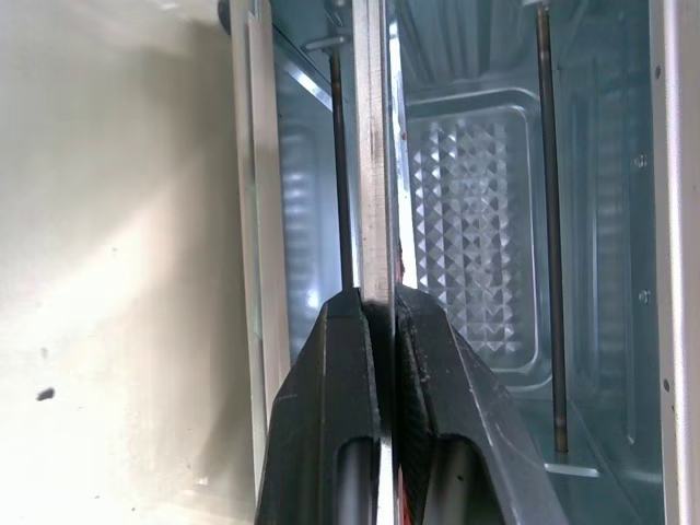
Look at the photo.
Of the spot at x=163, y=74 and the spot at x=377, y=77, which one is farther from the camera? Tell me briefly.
The spot at x=163, y=74, I'd say.
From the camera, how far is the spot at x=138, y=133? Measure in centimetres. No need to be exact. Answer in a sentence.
The depth is 18 cm.
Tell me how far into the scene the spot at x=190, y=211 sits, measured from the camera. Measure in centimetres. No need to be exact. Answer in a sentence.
I'd say 20 cm.
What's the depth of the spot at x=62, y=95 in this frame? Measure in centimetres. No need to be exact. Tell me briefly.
Roughly 15 cm from the viewpoint.
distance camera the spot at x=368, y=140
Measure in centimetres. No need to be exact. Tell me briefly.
Roughly 8 cm from the viewpoint.
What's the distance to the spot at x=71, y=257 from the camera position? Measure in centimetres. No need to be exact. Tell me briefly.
Close to 15 cm.
